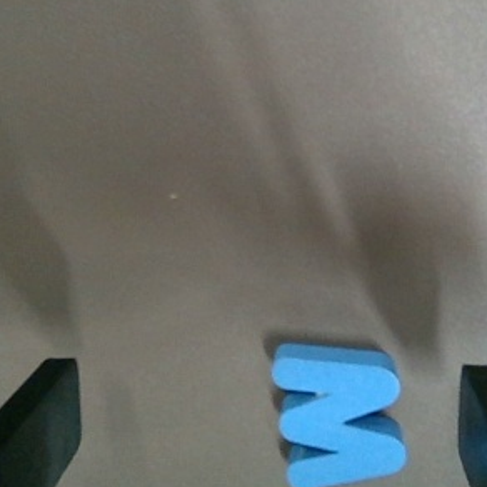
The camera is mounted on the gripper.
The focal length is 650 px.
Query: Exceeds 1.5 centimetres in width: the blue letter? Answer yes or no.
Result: Yes
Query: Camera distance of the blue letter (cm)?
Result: About 16.4 centimetres
